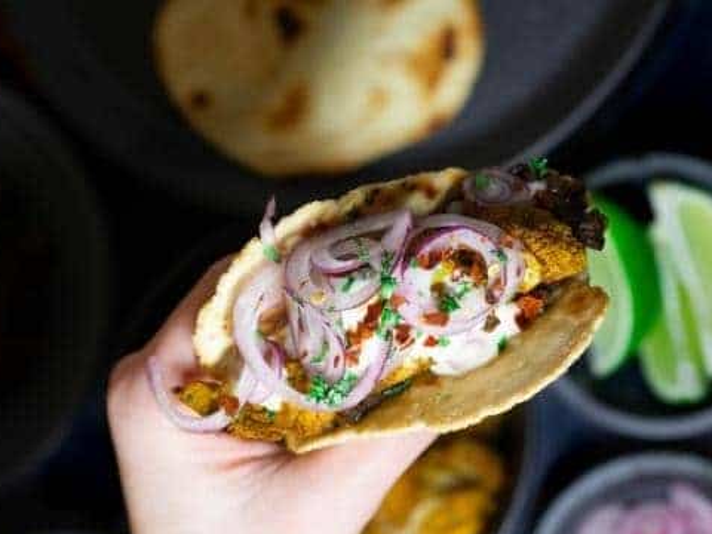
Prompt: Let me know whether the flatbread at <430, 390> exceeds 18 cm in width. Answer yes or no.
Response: No.

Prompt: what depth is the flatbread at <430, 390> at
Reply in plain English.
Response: Seen from the camera, the flatbread at <430, 390> lies at a depth of 68.7 cm.

